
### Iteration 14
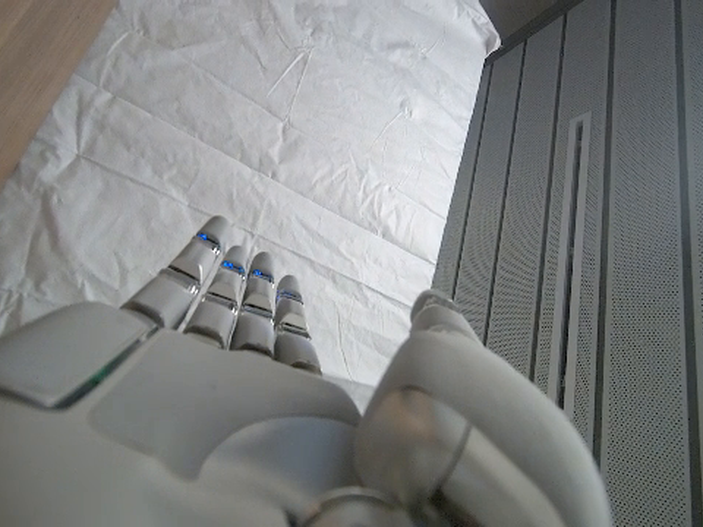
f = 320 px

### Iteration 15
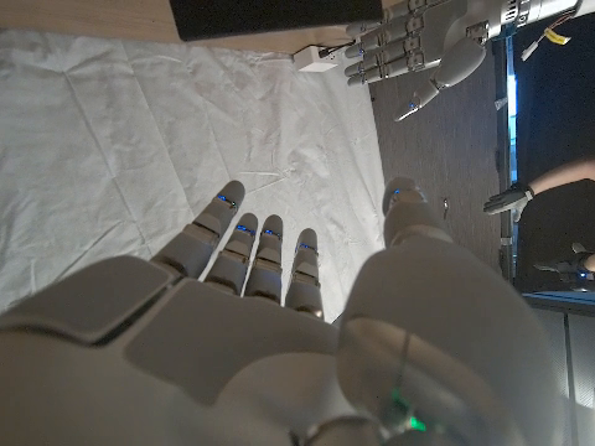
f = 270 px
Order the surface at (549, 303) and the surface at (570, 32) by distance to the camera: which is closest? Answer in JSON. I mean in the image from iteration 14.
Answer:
{"value": "surface at (549, 303)"}
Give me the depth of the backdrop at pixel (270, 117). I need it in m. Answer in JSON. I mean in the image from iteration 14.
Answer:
{"value_m": 0.63}
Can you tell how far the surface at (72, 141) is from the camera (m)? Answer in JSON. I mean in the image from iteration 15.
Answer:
{"value_m": 0.47}
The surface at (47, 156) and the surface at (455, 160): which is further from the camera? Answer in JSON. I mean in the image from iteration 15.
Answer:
{"value": "surface at (455, 160)"}
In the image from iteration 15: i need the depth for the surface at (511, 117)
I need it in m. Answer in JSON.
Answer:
{"value_m": 1.65}
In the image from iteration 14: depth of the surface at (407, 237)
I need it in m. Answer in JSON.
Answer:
{"value_m": 0.83}
